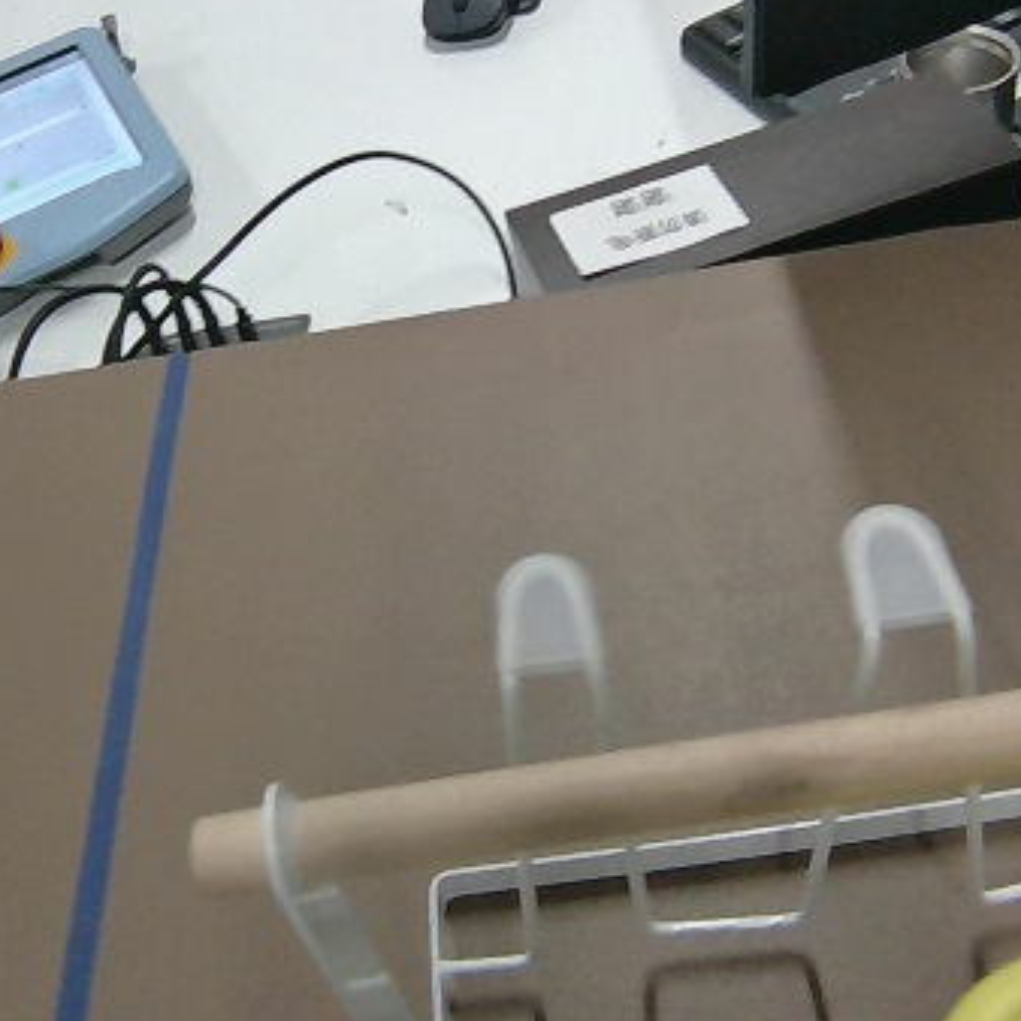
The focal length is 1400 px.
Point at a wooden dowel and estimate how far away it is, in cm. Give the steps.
Pixel: (1007, 738)
Edge pixels: (853, 717), (867, 803)
Span in the image = √((867 − 853)² + (803 − 717)²) = 87 px
Physical span ≈ 1.4 cm
Depth = focal length × physical span ÷ span in the image = 1400 × 1.4 ÷ 87 = 22.5 cm
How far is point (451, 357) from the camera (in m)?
0.552
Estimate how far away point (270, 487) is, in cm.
52.2
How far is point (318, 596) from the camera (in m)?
0.483
